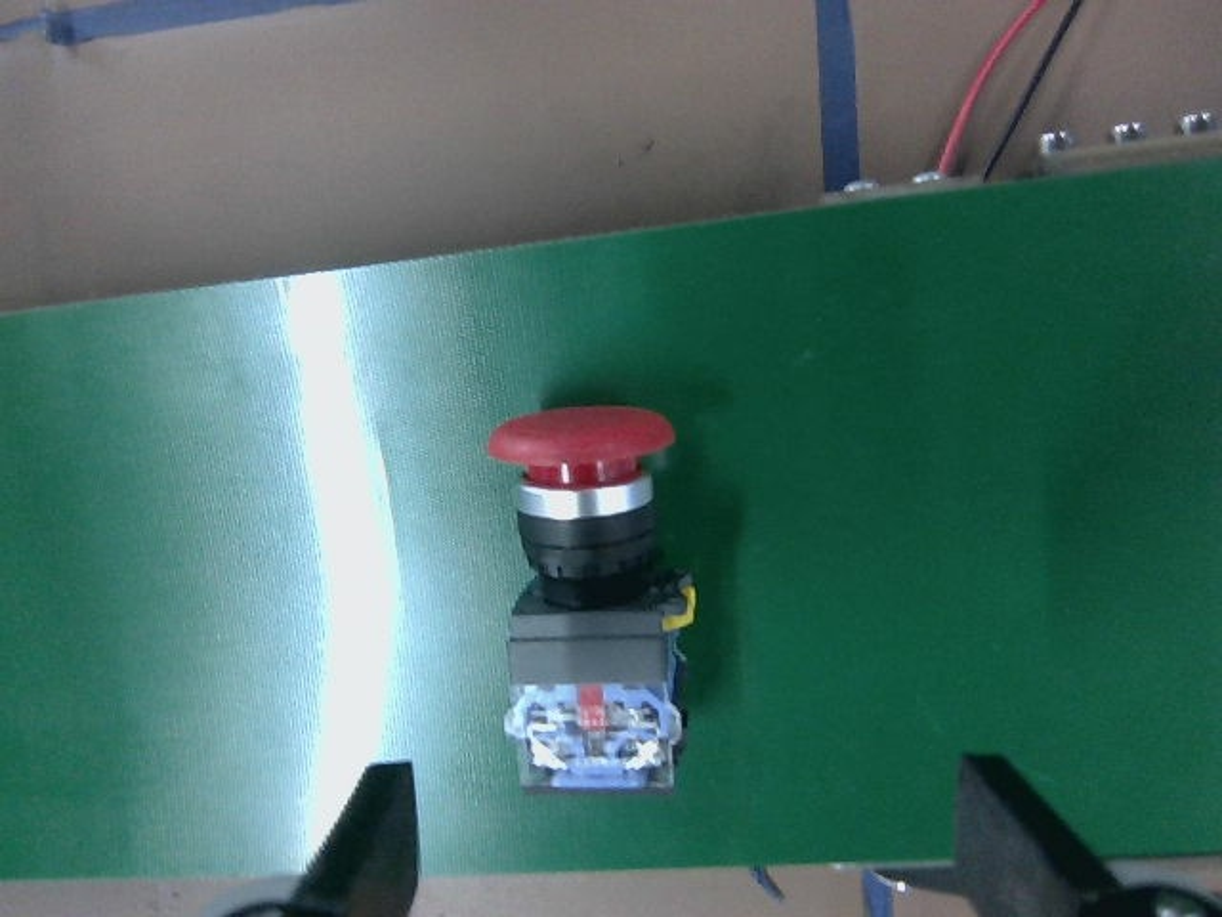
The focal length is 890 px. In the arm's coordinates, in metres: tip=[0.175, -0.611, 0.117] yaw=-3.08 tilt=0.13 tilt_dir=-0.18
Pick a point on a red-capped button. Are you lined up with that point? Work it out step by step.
Red-capped button: at (569, 447)
Going straight down, the gripper lands at: (685, 733)
Error right in the picture ≈ -0.022 m
Error up in the picture ≈ 0.058 m
Picture right, in the arm's axes = (cos(yaw), sin(yaw)) = (cos(-3.08), sin(-3.08)) = (-0.998, -0.062)
Picture up, in the arm's axes = (-sin(yaw), cos(yaw)) = (0.062, -0.998)
Move = error right × picture right + error up × picture up = -0.022 × (-0.998, -0.062) + 0.058 × (0.062, -0.998) = (0.026, -0.057) m
Target = tip + move = (0.175, -0.611) + (0.026, -0.057) = (0.201, -0.668) m
Distance to move = √(0.026² + (-0.057)²) = 0.063 m
Lined up (within 0.02 m)? 0.063 ≥ 0.02, so no
